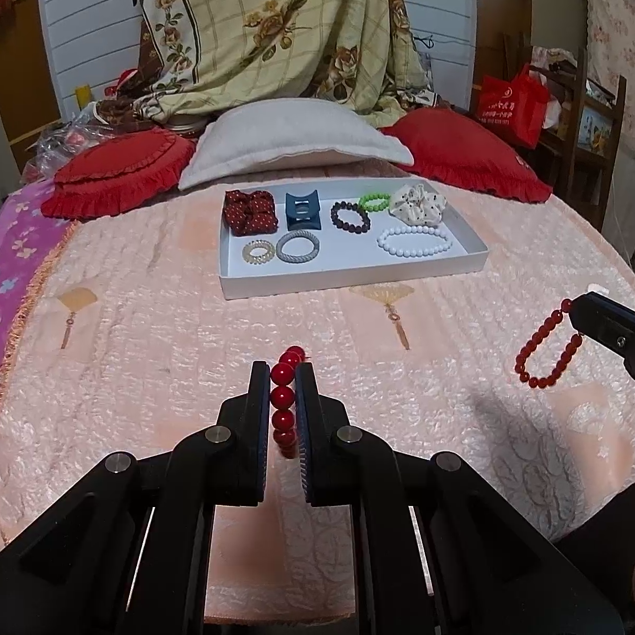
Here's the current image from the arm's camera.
Is the measured width of the dark red scrunchie located at column 250, row 211 below 3 centimetres?
no
If the dark red scrunchie located at column 250, row 211 marks the destination, how far should the white tray located at column 357, row 273 travel left/right, up/down and forward/back as the camera sees it?
left by 13 centimetres, up by 10 centimetres and forward by 10 centimetres
Toward which side of the frame must the cream scrunchie located at column 418, row 204 be moved to get to the dark red scrunchie located at column 250, row 211? Say left or right.
left
To bring the cream scrunchie located at column 418, row 204 to the white pillow located at column 294, row 137, should the robot move it toward the left or the right side of the image?
left
